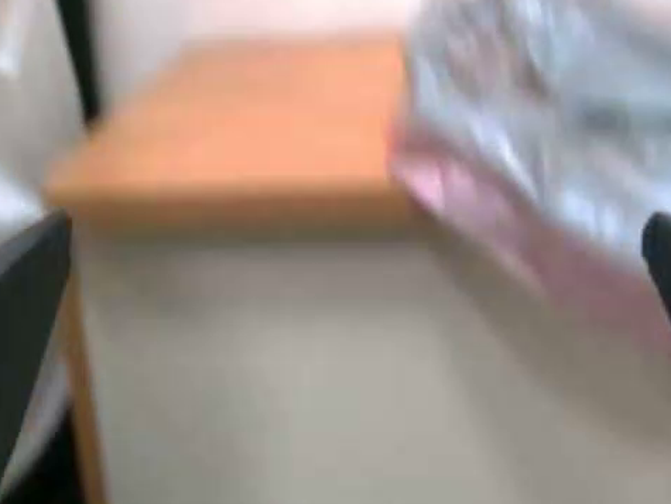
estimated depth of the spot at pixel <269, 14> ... 25 inches
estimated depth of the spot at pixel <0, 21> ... 17 inches
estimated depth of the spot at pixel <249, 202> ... 13 inches
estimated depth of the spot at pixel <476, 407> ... 15 inches
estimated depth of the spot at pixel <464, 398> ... 15 inches
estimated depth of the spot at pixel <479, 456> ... 15 inches
